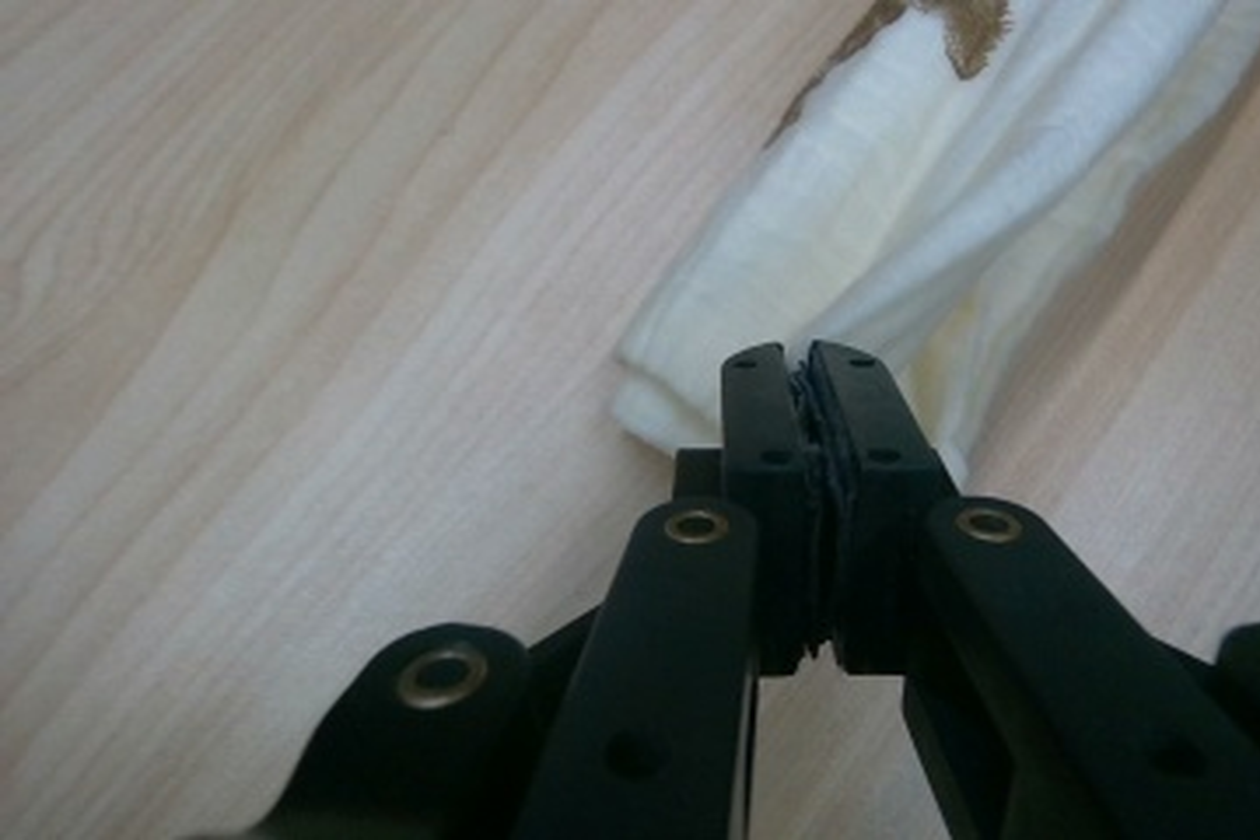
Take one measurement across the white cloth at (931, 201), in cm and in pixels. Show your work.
Actual span ≈ 6.3 cm
Edges: (804, 113), (1054, 287)
Apparent span = √((1054 - 804)² + (287 - 113)²) = 305 px
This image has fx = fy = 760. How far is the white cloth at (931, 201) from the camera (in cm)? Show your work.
Distance = focal length · actual span / apparent span = 760 · 6.3 / 305 = 15.7 cm
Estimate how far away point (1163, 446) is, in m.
0.144
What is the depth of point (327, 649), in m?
0.135
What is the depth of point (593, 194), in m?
0.164
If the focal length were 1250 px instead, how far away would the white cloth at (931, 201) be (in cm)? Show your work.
Distance = focal length · actual span / apparent span = 1250 · 6.3 / 305 = 25.8 cm
